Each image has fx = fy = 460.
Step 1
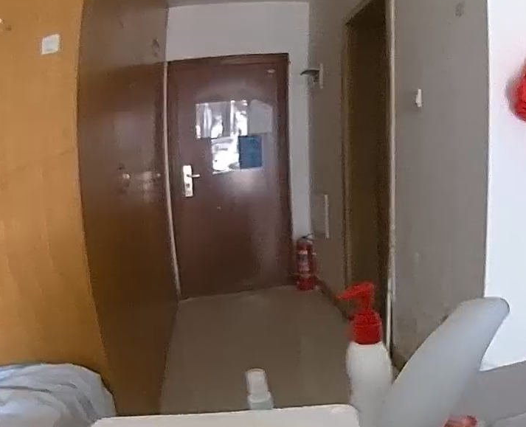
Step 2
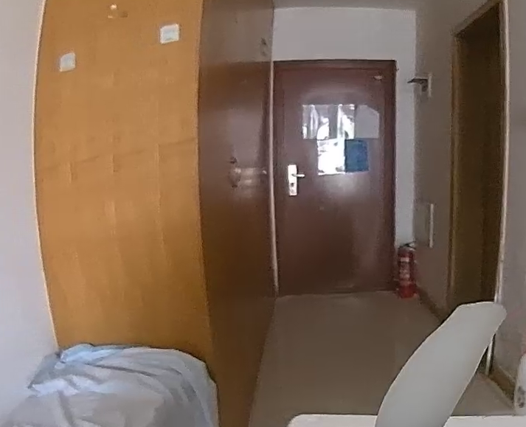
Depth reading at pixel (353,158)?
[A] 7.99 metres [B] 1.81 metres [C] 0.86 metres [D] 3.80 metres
[D] 3.80 metres
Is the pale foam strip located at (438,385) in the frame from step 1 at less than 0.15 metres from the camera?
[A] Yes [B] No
[A] Yes
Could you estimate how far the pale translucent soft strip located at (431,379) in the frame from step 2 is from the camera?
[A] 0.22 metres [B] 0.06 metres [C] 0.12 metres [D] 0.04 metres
[C] 0.12 metres
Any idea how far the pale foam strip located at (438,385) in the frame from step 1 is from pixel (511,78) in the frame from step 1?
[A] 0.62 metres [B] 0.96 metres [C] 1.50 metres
[C] 1.50 metres
